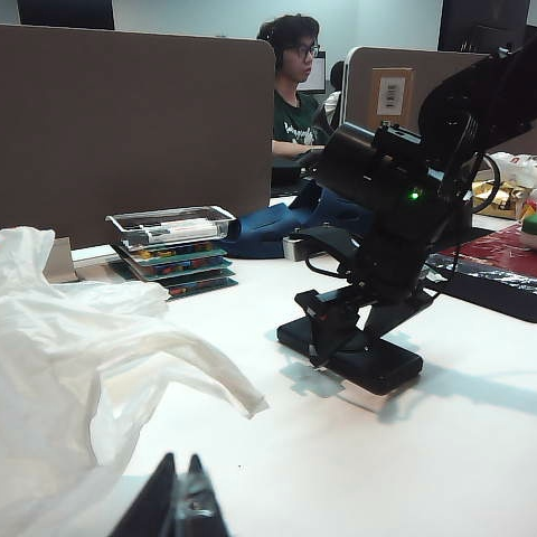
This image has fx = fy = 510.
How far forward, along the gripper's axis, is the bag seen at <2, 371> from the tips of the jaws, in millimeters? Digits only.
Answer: 129
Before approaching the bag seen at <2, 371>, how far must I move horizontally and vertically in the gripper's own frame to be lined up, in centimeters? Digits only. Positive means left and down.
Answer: 10.3, 8.6
